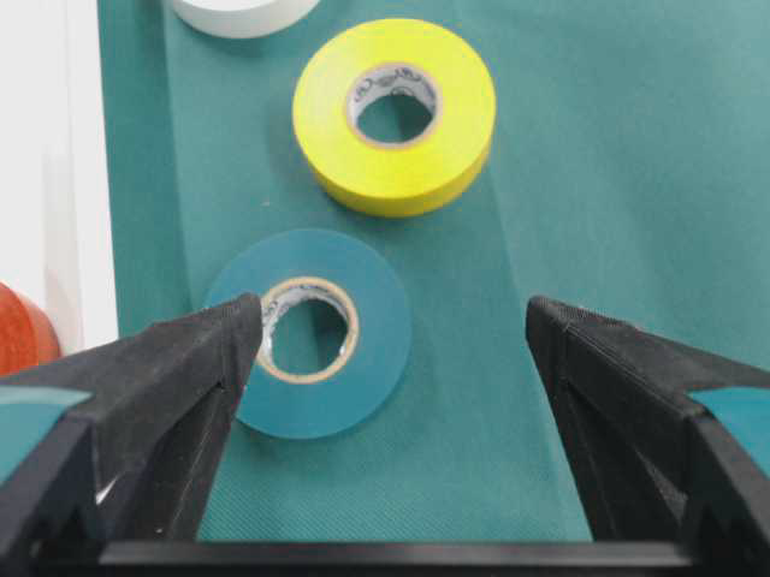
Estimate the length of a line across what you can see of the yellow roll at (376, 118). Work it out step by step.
Actual span ≈ 7.3 cm
Endpoints: (294, 118), (493, 118)
Apparent span = 493 - 294 = 199 px
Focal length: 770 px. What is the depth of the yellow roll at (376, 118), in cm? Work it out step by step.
Distance from the camera = focal length · actual span / apparent span = 770 · 7.3 / 199 = 28.2 cm
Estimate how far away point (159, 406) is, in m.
0.11
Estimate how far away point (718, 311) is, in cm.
26.6
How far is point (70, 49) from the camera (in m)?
0.27
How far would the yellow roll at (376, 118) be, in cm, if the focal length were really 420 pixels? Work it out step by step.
Distance from the camera = focal length · actual span / apparent span = 420 · 7.3 / 199 = 15.4 cm
